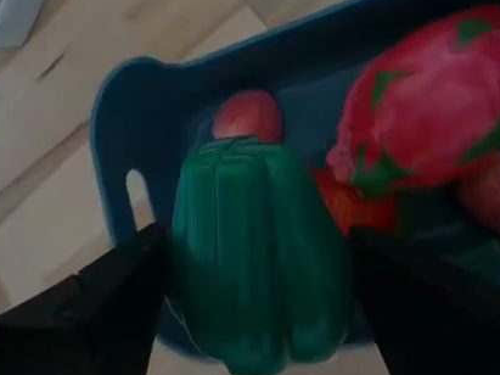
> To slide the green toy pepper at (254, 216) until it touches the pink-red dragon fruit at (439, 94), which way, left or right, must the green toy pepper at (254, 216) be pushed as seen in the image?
right
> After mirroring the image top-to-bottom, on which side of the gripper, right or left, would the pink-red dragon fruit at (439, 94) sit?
right
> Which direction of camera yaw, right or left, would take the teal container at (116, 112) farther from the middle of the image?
right
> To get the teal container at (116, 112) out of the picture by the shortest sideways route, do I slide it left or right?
left
